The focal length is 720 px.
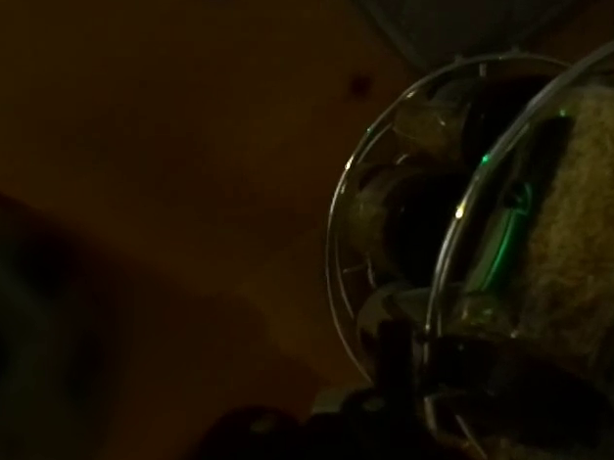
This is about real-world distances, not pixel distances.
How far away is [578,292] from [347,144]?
0.19 m

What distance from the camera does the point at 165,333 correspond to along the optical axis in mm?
344

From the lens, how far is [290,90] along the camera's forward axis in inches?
13.30

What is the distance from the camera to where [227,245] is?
344mm

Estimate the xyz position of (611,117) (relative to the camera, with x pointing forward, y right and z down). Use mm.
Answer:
(173, 76, -28)

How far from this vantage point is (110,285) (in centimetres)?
33.6

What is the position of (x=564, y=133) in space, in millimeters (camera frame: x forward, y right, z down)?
(178, 65, -25)

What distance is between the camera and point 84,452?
233 mm

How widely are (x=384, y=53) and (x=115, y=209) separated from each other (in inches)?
5.62

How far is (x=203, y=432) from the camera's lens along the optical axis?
1.166 feet

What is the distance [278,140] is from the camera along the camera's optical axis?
340mm

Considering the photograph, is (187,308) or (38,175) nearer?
(38,175)

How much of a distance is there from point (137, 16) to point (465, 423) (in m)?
0.22

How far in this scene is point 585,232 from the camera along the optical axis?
0.17 meters

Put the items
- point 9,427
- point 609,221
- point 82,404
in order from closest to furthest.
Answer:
point 609,221 < point 9,427 < point 82,404

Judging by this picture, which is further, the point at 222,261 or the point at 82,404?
the point at 222,261

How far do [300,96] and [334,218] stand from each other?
0.193 ft
